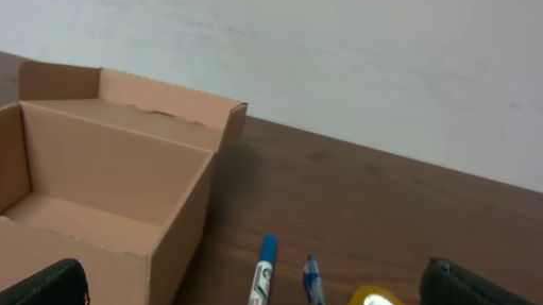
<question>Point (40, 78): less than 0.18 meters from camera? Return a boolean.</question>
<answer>false</answer>
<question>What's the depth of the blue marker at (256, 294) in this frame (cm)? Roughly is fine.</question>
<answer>28 centimeters</answer>
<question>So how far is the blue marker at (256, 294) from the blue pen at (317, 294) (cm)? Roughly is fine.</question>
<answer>6 centimeters</answer>
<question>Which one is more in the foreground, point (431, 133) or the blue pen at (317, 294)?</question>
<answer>the blue pen at (317, 294)</answer>
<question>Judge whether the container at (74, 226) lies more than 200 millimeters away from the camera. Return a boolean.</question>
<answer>true</answer>
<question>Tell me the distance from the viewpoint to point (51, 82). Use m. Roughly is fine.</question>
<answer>0.34 meters</answer>
